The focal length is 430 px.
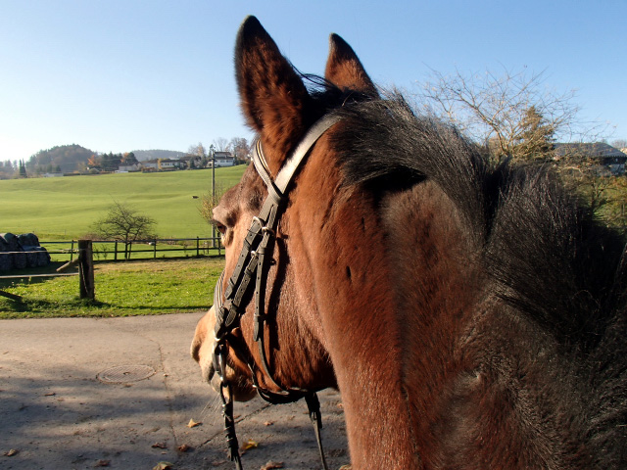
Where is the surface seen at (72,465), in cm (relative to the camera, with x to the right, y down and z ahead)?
(-252, 242, 454)

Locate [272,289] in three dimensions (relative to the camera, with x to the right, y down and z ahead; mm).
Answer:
(-137, 184, 1464)

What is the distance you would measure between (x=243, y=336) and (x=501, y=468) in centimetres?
112

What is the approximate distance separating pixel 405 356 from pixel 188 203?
70.3 meters

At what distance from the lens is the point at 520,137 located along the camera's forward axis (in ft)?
33.4

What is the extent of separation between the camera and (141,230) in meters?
37.2

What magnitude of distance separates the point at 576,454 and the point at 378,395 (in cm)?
41

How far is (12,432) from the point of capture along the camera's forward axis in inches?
207

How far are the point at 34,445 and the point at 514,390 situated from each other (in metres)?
5.88

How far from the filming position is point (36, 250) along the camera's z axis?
2884cm

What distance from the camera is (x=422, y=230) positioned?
1.03 m

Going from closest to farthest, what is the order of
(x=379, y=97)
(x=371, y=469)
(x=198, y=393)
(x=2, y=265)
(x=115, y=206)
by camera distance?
1. (x=371, y=469)
2. (x=379, y=97)
3. (x=198, y=393)
4. (x=2, y=265)
5. (x=115, y=206)

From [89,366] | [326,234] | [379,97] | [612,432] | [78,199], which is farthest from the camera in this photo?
[78,199]

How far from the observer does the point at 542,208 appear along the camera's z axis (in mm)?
931

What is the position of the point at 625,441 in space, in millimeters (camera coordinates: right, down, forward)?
(538, 356, 747)

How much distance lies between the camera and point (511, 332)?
875 millimetres

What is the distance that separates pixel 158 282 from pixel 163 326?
7469mm

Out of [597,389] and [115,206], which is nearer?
[597,389]

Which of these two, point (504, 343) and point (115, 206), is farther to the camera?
point (115, 206)

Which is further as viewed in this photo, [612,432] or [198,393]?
[198,393]

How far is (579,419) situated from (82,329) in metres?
11.5

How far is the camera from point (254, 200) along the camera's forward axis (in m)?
1.61

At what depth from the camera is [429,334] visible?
3.19 ft
